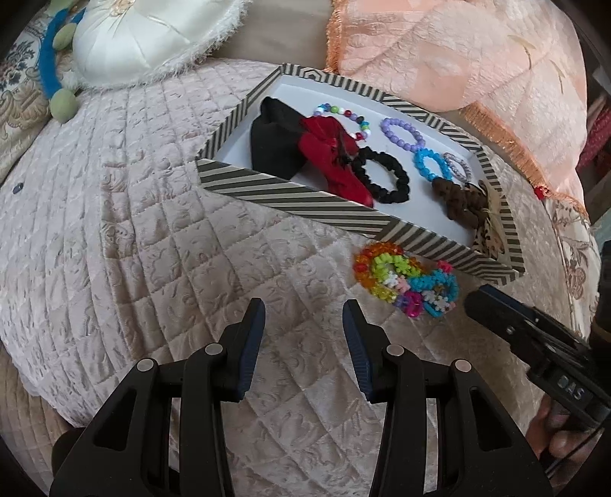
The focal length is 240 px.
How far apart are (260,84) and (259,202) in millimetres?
147

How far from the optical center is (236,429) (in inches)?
4.26

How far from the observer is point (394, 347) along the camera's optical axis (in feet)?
0.252

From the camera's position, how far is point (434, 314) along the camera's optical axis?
0.160 m

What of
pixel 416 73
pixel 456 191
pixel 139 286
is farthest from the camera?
pixel 416 73

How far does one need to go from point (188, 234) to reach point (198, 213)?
0.019m

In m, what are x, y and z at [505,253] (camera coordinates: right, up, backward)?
(0.200, -0.003, -0.168)

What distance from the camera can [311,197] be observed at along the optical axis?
0.156 m

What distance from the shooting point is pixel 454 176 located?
0.257m

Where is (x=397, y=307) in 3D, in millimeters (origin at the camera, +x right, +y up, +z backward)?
(70, -42, -161)

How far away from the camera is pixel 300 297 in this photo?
15.3cm

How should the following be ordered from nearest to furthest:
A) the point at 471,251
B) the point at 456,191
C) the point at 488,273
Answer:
1. the point at 471,251
2. the point at 488,273
3. the point at 456,191

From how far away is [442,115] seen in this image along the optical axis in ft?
1.183

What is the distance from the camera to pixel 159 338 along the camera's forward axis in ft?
0.398

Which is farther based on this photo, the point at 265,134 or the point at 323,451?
the point at 265,134

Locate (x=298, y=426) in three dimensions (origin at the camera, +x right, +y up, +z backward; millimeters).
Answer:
(-2, -107, -114)

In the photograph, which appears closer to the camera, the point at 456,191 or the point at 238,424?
the point at 238,424

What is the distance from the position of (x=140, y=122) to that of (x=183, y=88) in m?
0.095

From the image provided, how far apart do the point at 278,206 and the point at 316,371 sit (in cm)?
11.9

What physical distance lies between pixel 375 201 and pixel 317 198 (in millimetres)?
72

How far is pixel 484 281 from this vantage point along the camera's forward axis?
0.192 metres

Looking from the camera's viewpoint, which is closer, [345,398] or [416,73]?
[345,398]

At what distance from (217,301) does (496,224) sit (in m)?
0.274
